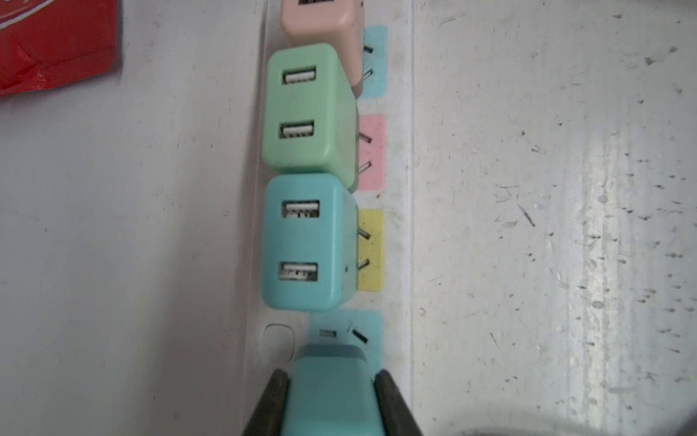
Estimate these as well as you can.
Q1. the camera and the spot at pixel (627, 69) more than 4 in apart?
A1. yes

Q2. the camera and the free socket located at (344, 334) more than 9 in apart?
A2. no

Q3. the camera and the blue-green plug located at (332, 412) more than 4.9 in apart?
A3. no

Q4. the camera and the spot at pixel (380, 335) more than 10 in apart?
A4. no

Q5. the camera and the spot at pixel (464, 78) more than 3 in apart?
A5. yes

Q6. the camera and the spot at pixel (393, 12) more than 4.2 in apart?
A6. yes

